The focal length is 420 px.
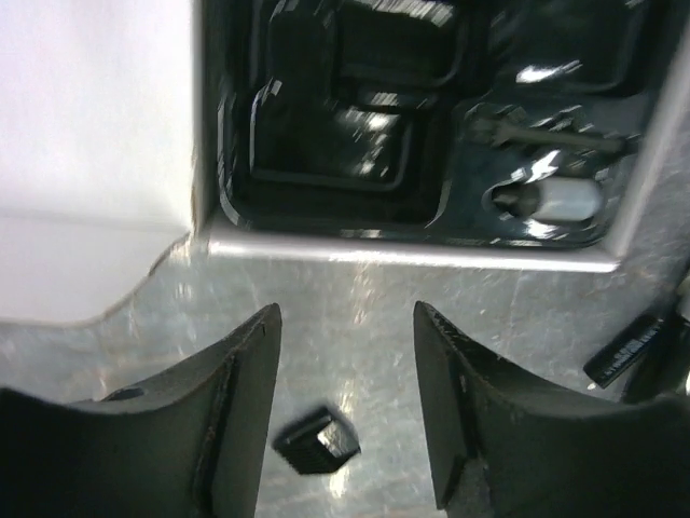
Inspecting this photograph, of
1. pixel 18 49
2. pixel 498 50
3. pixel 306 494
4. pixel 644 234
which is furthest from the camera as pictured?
pixel 306 494

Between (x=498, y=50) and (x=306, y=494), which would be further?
(x=306, y=494)

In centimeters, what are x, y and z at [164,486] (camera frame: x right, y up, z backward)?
(-2.7, -3.3, -6.1)

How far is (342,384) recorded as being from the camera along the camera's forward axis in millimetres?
296

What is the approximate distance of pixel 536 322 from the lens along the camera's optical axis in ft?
0.999

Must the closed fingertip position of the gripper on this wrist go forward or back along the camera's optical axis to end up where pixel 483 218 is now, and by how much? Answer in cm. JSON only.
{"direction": "forward", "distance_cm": 5.9}

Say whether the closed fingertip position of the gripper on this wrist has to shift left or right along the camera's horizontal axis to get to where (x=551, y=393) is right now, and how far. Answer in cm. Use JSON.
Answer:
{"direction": "right", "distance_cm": 3.7}

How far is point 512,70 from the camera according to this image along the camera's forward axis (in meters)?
0.186

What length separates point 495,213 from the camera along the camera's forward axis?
0.684 feet

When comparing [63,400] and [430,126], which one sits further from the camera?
[63,400]

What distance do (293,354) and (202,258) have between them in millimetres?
87

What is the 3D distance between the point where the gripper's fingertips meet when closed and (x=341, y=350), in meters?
0.141

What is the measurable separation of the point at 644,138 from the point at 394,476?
0.296m

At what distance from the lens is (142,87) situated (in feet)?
0.490

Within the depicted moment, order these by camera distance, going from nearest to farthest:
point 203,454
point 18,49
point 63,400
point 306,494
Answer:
point 203,454
point 18,49
point 63,400
point 306,494

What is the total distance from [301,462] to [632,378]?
0.275 m

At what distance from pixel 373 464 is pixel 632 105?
29.6 centimetres

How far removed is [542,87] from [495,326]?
167mm

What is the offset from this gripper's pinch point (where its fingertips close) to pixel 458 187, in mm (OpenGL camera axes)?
(53, 53, -51)

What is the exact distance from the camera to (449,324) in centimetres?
12.3

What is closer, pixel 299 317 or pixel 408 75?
pixel 408 75

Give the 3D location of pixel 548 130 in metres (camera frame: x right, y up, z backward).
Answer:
(0.092, 0.061, -0.195)

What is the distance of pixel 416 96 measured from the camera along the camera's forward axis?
192 millimetres

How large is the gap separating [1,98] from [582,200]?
25.1 centimetres

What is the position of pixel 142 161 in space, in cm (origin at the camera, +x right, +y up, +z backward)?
(-7.8, 3.7, -15.6)

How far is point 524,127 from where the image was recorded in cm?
19.3

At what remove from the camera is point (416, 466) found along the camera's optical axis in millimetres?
344
